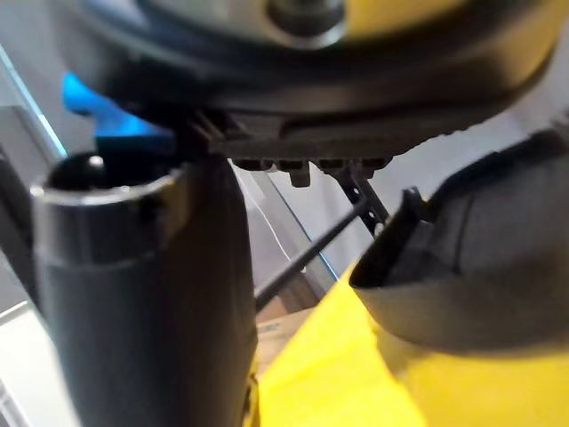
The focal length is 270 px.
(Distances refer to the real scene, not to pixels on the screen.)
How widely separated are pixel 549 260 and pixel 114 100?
140 mm

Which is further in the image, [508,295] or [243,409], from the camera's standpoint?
[508,295]

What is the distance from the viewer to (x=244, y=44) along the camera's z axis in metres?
0.045

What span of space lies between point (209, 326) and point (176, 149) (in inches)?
1.44

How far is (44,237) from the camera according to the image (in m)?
0.040

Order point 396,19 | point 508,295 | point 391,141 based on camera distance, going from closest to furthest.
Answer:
point 396,19, point 391,141, point 508,295

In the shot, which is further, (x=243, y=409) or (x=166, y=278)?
(x=243, y=409)

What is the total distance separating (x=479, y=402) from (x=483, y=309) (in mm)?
33

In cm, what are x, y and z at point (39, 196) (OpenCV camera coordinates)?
(-3.7, -0.3, 3.9)

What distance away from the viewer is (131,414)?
1.88 inches

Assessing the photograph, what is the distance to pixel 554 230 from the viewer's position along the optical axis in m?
0.136

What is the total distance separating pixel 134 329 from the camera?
45mm

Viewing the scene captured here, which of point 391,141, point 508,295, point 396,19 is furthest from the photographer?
point 508,295

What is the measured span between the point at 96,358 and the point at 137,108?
4.5cm

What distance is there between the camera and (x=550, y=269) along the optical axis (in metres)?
0.097

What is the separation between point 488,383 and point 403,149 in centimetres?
9.2

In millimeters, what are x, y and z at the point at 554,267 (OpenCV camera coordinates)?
(95, 17, 97)

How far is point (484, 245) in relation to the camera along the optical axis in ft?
0.563

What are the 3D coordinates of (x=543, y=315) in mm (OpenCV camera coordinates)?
(92, 35, 97)

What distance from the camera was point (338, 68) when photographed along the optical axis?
0.047 metres

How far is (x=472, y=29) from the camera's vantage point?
0.142 ft

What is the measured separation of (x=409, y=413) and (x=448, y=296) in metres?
0.048
